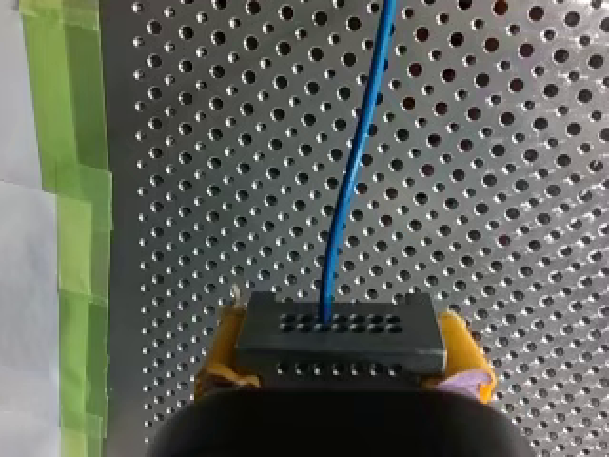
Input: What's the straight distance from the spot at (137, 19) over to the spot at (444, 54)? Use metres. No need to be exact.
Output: 0.19 metres
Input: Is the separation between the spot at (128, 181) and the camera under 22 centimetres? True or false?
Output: false
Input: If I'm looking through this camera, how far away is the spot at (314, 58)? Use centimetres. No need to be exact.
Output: 35 centimetres
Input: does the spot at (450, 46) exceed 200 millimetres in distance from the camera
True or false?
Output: true
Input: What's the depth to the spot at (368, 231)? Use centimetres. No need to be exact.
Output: 40 centimetres
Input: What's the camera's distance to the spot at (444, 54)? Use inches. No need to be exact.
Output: 13 inches
